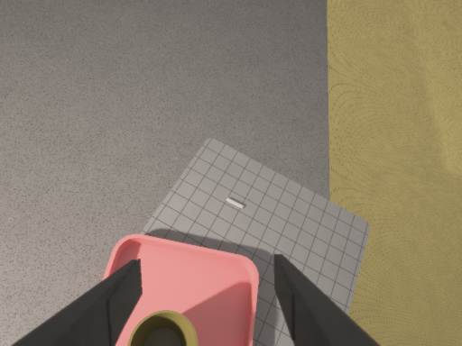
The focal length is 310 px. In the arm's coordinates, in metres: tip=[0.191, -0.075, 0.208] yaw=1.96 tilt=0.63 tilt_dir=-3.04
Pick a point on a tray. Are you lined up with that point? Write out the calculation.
Tray: pixel (192, 287)
Where the gripper would land if lowered straight down: (177, 319)
Offset right in the image ≈ 0.023 m
Offset up in the image ≈ 0.046 m
Image right, in the arm's axes = (cos(yaw), sin(yaw)) = (cos(1.96), sin(1.96)) = (-0.379, 0.925)
Image up, in the arm's axes = (-sin(yaw), cos(yaw)) = (-0.925, -0.379)
Move = offset right × image right + offset up × image up = 0.023 × (-0.379, 0.925) + 0.046 × (-0.925, -0.379) = (-0.051, 0.004) m
New position = tip + move = (0.191, -0.075) + (-0.051, 0.004) = (0.140, -0.071) m
Length of the move = √((-0.051)² + 0.004²) = 0.051 m
Lined up (within 0.02 m)? 0.051 ≥ 0.02, so no
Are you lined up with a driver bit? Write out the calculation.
Driver bit: pixel (235, 203)
Where the gripper would land if lowered straight down: (177, 319)
Offset right in the image ≈ 0.091 m
Offset up in the image ≈ 0.181 m
Image right, in the arm's axes = (cos(yaw), sin(yaw)) = (cos(1.96), sin(1.96)) = (-0.379, 0.925)
Image up, in the arm's axes = (-sin(yaw), cos(yaw)) = (-0.925, -0.379)
Move = offset right × image right + offset up × image up = 0.091 × (-0.379, 0.925) + 0.181 × (-0.925, -0.379) = (-0.202, 0.016) m
New position = tip + move = (0.191, -0.075) + (-0.202, 0.016) = (-0.011, -0.059) m
Length of the move = √((-0.202)² + 0.016²) = 0.203 m
Lined up (within 0.02 m)? 0.203 ≥ 0.02, so no
